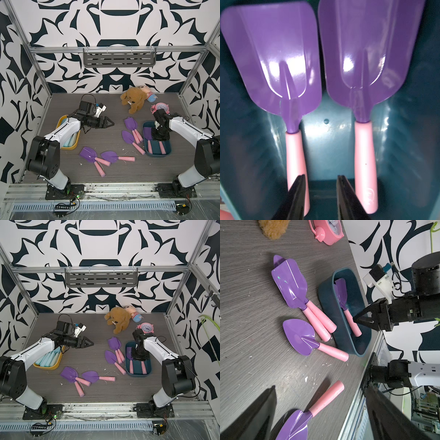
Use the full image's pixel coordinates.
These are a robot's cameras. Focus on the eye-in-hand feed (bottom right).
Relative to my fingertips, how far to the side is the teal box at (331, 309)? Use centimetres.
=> 3.6 cm to the right
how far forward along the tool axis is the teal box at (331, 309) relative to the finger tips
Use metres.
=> 0.258 m
